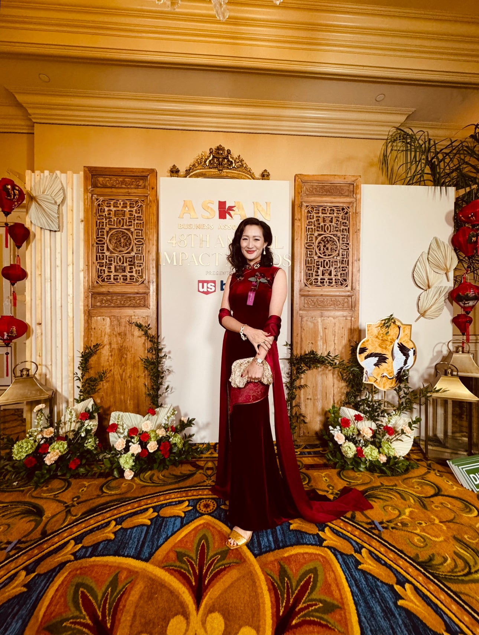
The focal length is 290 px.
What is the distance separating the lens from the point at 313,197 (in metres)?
3.24

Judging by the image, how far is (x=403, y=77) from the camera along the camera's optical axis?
3.46 metres

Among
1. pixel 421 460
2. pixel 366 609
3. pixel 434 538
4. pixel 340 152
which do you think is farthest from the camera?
pixel 340 152

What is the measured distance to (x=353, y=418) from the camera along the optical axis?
2959mm

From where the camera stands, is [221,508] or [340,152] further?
[340,152]

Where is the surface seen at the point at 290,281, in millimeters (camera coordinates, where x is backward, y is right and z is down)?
(-3322, 584, -410)

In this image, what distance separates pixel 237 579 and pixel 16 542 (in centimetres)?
143

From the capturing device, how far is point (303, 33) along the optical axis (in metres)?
3.29

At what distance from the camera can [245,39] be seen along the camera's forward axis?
3252mm

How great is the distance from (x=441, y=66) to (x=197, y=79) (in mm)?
2903

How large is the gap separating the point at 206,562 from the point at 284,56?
15.5 feet

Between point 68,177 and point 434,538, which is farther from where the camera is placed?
point 68,177

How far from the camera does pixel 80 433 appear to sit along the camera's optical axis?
2781 millimetres

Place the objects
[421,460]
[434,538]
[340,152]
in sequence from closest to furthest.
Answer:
1. [434,538]
2. [421,460]
3. [340,152]

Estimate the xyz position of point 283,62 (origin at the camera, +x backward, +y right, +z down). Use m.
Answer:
(-3.32, 0.50, -2.92)

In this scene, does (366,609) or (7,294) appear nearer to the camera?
(366,609)

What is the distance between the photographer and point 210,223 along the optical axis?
3.21 meters

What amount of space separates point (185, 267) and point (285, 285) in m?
1.61

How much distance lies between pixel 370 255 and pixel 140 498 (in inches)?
130

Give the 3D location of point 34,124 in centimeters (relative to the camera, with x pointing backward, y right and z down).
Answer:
(-404, -285, -269)

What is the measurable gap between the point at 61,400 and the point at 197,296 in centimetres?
181

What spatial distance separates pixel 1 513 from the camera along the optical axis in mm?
2104

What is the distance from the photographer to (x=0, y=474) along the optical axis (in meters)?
2.58
